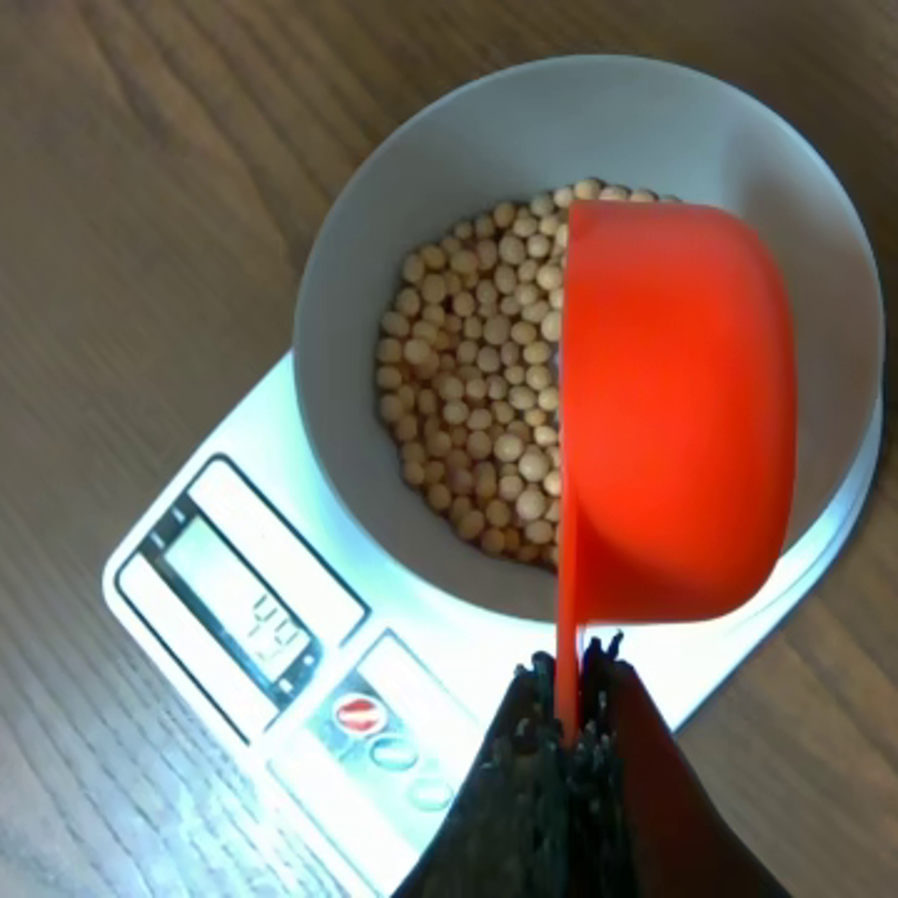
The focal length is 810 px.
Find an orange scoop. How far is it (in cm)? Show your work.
Position in the image: (677, 372)
Edges: (561, 472), (793, 474)
Apparent size = √((793 - 561)² + (474 - 472)²) = 232 px
True size ≈ 2.9 cm
Depth = focal length · true size / apparent size = 810 · 2.9 / 232 = 10.1 cm
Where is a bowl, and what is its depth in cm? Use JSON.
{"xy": [627, 120], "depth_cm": 18.1}
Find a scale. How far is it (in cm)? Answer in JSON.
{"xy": [340, 669], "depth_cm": 22.6}
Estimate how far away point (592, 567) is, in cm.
9.7
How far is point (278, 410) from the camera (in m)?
0.234
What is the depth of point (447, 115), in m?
0.176
